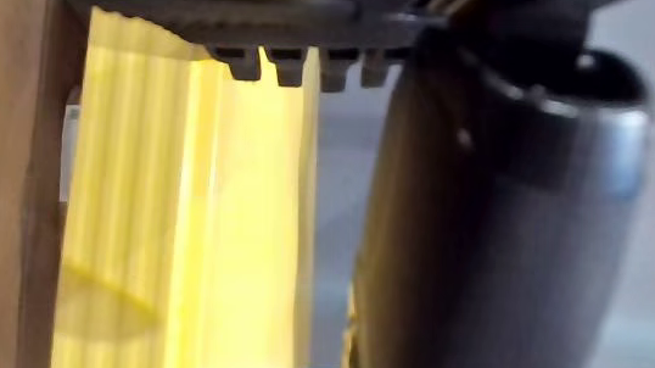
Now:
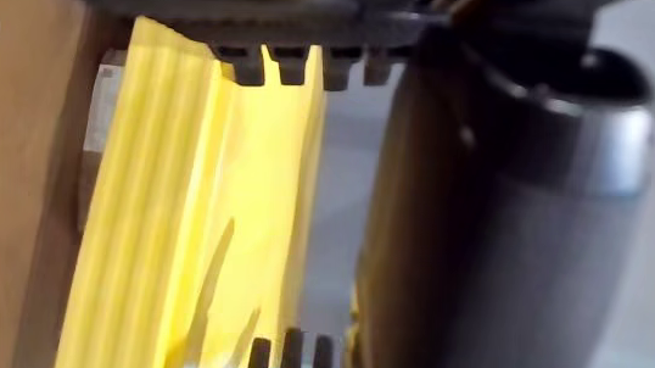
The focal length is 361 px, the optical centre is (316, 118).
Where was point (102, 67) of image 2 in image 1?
[69, 108]
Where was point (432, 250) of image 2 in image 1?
on the gripper
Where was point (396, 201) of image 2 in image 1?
on the gripper
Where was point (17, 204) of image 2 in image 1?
out of view
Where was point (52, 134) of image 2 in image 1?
[22, 190]
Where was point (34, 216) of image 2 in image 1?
[14, 281]
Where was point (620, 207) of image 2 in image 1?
on the gripper
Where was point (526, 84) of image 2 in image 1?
on the gripper
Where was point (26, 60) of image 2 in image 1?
out of view
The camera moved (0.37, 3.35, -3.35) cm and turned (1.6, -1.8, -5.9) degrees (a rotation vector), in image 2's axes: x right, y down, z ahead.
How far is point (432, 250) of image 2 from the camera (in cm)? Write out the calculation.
In image 1: it moves with the camera, so can't triangulate
Depth by eye ≈ 5.8 cm
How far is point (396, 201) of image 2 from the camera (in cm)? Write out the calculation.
In image 1: it moves with the camera, so can't triangulate
Depth by eye ≈ 6.5 cm
